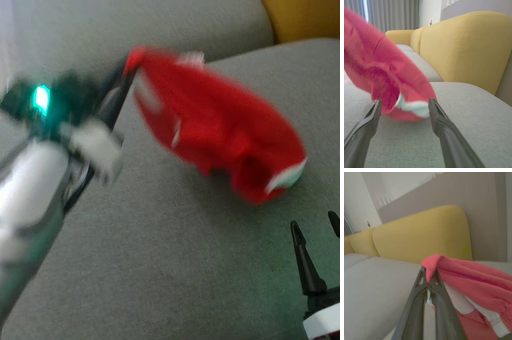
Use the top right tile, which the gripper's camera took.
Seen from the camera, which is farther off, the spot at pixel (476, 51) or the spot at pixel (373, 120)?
spot at pixel (476, 51)
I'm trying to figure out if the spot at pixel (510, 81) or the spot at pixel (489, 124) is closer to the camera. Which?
spot at pixel (489, 124)
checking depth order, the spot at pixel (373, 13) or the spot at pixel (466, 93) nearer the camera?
spot at pixel (466, 93)
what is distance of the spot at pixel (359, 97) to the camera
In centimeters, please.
32.4
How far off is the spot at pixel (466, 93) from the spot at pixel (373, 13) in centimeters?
367.3
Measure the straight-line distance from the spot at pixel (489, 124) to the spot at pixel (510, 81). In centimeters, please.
53.6
